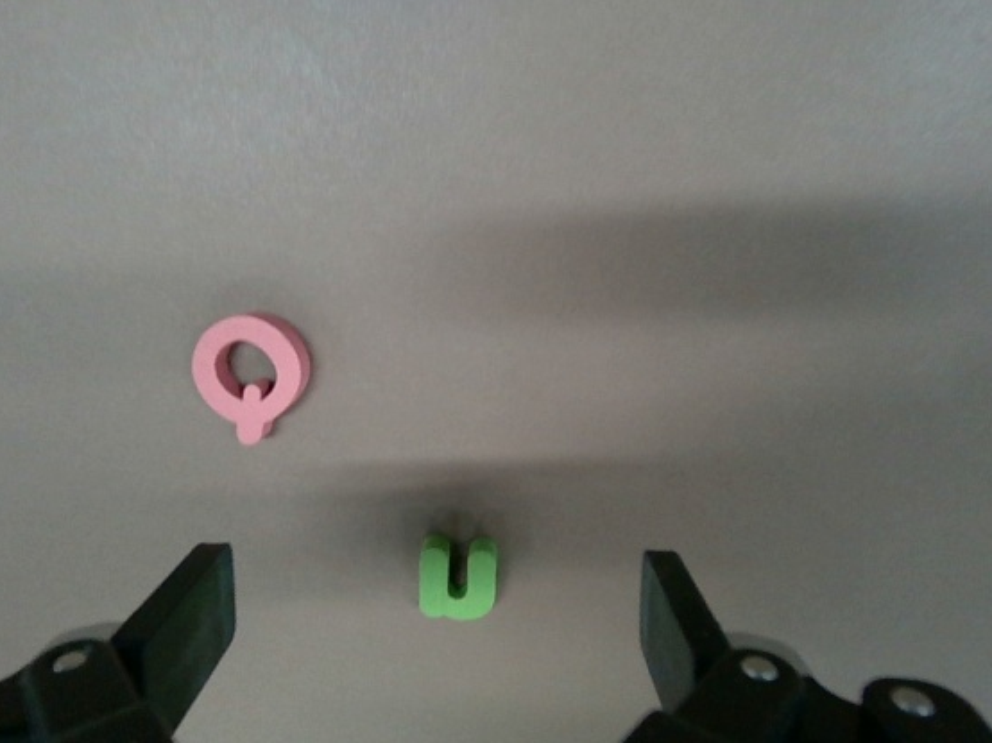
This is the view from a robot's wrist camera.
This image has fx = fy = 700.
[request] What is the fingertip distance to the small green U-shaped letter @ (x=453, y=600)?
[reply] It measures 5.1 centimeters.
